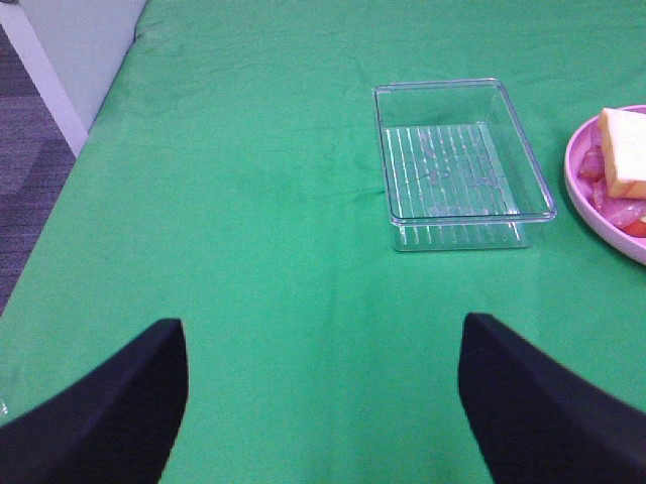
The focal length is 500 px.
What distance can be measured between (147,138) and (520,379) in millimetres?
530

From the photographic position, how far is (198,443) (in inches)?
13.44

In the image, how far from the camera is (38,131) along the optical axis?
1803 millimetres

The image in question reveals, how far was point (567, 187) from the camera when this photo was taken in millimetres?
454

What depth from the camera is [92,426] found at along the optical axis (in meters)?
0.074

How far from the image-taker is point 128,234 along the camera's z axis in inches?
18.29

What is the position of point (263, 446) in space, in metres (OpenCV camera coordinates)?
(-0.039, 0.153, 0.338)

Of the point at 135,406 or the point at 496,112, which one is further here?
the point at 496,112

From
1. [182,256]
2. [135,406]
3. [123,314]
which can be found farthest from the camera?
[182,256]

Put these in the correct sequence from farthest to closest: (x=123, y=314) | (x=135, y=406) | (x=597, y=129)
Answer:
(x=597, y=129)
(x=123, y=314)
(x=135, y=406)

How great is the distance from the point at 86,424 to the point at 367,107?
53.4cm

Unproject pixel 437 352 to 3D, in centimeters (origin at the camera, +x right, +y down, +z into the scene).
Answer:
(8.8, 10.0, 37.7)

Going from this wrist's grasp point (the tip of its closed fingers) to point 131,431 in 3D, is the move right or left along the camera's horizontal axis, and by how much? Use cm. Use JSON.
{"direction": "left", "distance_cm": 3.3}

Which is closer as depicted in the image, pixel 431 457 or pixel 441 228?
pixel 431 457

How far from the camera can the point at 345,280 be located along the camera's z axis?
0.421 metres

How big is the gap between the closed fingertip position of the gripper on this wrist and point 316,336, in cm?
27.5

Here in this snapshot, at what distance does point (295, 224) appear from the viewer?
1.524ft

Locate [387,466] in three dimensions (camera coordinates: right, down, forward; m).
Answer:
(0.043, 0.161, 0.328)

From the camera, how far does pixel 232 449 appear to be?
1.109 ft

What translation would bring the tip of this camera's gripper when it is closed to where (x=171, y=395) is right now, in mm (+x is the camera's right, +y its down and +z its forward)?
(-32, 6, -13)

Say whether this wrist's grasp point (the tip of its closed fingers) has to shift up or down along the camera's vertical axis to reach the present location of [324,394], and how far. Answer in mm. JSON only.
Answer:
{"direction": "down", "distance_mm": 94}

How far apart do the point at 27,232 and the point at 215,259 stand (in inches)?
51.33

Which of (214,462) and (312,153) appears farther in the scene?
(312,153)

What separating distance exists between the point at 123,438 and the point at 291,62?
23.91 inches

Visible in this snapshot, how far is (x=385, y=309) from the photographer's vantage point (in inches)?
15.85

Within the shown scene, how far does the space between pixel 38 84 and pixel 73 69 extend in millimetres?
39

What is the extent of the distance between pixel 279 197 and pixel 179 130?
0.523ft
